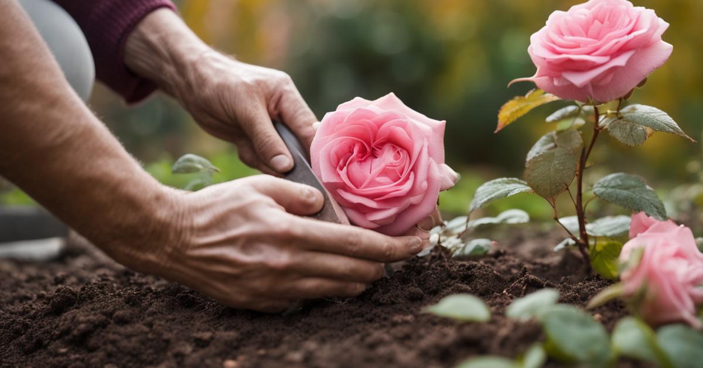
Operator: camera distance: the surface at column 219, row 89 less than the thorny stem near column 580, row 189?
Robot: no
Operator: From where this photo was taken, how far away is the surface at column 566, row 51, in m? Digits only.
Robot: 0.558
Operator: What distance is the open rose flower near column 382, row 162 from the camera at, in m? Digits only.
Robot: 0.581
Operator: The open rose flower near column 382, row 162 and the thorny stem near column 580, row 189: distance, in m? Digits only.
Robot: 0.138
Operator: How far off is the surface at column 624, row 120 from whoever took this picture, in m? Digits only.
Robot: 0.593
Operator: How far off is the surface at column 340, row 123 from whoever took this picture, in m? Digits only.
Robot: 0.593
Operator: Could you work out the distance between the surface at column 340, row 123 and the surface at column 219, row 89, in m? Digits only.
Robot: 0.178
